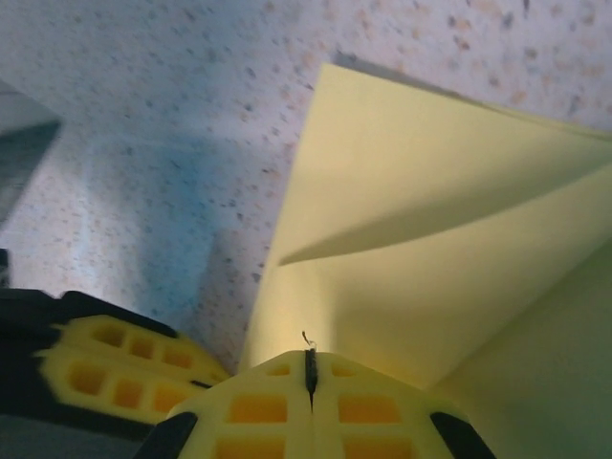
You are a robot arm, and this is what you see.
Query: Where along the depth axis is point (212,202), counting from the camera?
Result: 5.3 in
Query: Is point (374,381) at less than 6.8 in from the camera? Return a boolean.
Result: true
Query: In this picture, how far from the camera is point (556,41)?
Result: 2.7 in
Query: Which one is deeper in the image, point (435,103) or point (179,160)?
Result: point (179,160)
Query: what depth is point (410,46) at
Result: 3.3 in
